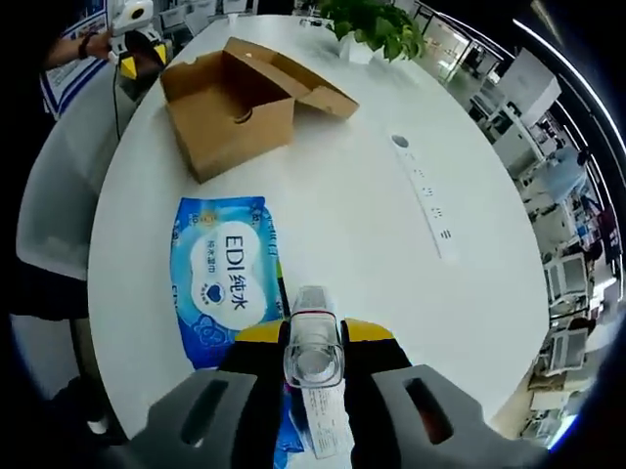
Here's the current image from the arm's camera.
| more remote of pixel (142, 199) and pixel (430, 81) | pixel (430, 81) |
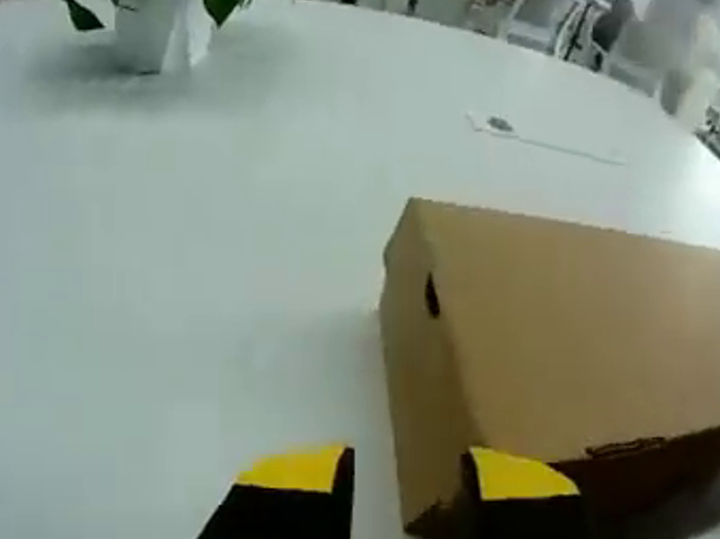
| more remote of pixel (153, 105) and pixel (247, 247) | pixel (153, 105) |
